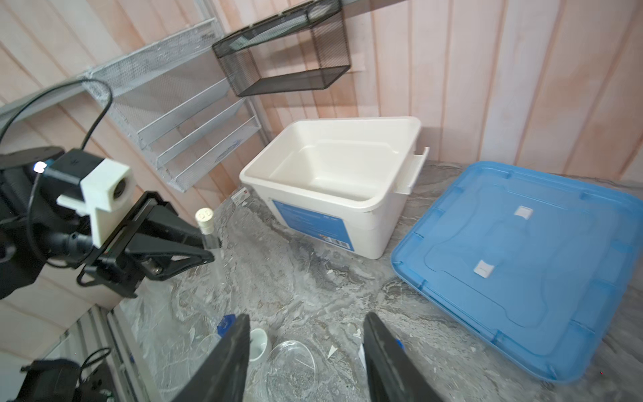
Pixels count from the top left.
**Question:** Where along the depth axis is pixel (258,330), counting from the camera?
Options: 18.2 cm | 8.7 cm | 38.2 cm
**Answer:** 38.2 cm

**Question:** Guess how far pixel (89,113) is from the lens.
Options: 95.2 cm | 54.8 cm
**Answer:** 54.8 cm

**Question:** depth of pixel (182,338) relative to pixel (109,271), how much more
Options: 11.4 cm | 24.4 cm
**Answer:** 24.4 cm

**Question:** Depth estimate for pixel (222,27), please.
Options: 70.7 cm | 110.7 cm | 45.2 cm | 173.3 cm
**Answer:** 70.7 cm

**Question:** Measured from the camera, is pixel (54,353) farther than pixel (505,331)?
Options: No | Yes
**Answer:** Yes

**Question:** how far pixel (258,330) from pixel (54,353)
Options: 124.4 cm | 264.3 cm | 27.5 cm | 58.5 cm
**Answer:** 58.5 cm

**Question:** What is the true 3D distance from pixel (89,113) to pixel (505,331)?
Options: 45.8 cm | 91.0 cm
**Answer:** 91.0 cm

